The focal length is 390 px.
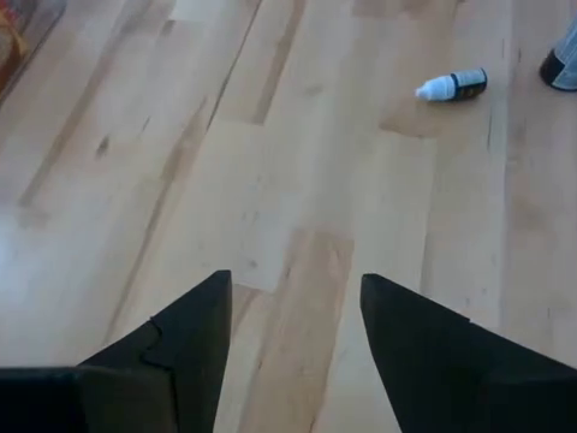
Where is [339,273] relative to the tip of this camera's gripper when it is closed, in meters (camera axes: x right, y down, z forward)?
(0.030, 0.017, 0.144)

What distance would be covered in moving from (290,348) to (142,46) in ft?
1.011

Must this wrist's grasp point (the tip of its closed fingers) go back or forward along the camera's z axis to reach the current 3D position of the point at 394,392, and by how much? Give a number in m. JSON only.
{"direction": "back", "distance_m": 0.022}

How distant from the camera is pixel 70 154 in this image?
313 mm

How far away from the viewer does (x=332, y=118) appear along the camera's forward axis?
1.010 feet

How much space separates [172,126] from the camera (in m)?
0.317

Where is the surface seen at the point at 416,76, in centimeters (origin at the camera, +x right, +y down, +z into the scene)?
(10.2, -11.2, 32.0)

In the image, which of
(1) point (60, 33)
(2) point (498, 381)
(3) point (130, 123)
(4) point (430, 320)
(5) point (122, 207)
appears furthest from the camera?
(1) point (60, 33)

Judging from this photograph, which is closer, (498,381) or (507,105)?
(498,381)

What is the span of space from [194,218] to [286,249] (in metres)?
0.072

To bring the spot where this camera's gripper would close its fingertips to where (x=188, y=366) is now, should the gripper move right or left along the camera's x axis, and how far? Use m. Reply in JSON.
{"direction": "left", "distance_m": 0.020}

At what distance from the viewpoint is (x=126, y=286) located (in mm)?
259

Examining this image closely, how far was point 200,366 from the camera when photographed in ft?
0.236

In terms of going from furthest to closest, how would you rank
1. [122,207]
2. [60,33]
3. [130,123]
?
[60,33]
[130,123]
[122,207]

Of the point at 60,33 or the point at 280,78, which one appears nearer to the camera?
the point at 280,78

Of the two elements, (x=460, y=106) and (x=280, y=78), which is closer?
(x=460, y=106)

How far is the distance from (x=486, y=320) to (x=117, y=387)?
0.790ft

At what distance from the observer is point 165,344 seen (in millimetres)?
64

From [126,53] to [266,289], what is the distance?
269mm

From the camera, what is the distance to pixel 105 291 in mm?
258

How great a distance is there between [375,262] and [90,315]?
19.3 cm

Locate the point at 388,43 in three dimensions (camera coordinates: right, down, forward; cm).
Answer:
(8.5, -14.7, 33.8)

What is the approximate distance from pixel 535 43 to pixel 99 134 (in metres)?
0.365

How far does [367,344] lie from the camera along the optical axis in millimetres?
234

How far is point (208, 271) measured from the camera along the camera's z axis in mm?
260

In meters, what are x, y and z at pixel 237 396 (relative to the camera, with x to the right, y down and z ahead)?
(-0.030, 0.106, 0.225)

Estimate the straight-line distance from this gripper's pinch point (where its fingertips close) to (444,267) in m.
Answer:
0.171
